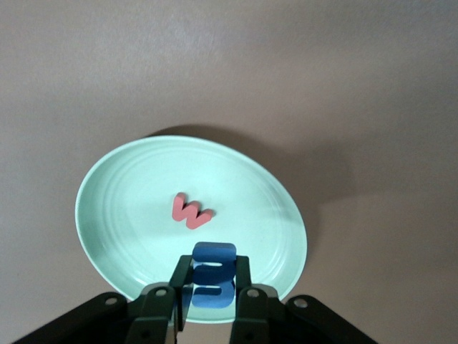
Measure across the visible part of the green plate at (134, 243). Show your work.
Actual span ≈ 18.9 cm
Edges: (76, 218), (300, 217)
Span in the image = sqrt((300 - 76)^2 + (218 - 217)^2) = 224 px
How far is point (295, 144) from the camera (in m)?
0.212
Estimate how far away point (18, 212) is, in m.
0.281
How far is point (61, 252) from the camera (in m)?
0.300
